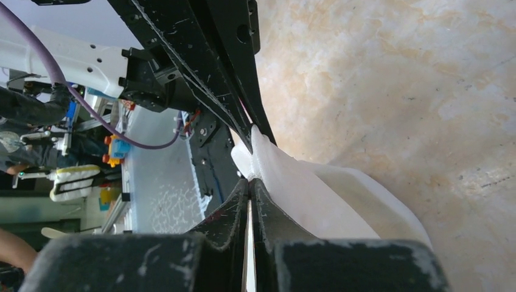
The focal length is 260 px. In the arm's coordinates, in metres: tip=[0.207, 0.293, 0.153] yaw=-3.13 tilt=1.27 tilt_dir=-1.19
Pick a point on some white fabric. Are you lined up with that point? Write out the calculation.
White fabric: at (334, 200)
Spot straight below the gripper: (364, 193)
Error right in the image ≈ 0.025 m (measured parallel to the ground, though from here the point appears left of the landing spot)
Error up in the image ≈ -0.008 m
Image right, in the arm's axes = (cos(yaw), sin(yaw)) = (cos(-3.13), sin(-3.13)) = (-1.000, -0.012)
Image up, in the arm's axes = (-sin(yaw), cos(yaw)) = (0.012, -1.000)
Move = error right × image right + error up × image up = 0.025 × (-1.000, -0.012) + (-0.008) × (0.012, -1.000) = (-0.025, 0.008) m
Target = tip + move = (0.207, 0.293) + (-0.025, 0.008) = (0.182, 0.301) m
Distance to move = √((-0.025)² + 0.008²) = 0.026 m
Lined up (within 0.02 m)? 0.026 ≥ 0.02, so no
